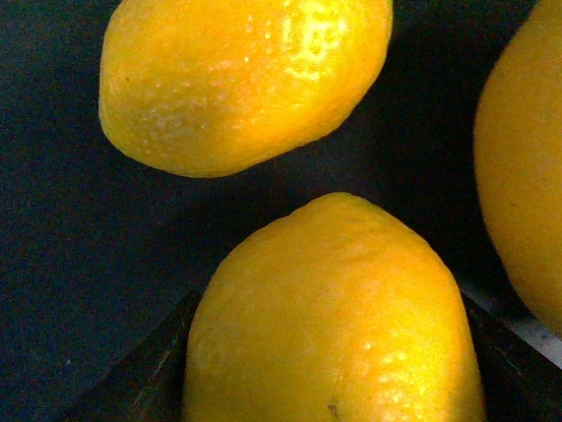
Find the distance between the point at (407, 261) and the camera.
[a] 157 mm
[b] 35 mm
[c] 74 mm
c
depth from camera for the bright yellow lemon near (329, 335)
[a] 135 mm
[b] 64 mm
b
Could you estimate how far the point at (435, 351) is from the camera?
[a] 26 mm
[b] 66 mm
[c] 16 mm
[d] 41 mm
b
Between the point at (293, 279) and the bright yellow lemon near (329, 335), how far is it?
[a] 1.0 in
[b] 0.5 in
b
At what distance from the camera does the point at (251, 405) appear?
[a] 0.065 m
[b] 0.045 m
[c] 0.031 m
a
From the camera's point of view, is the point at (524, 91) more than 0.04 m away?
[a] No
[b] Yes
b
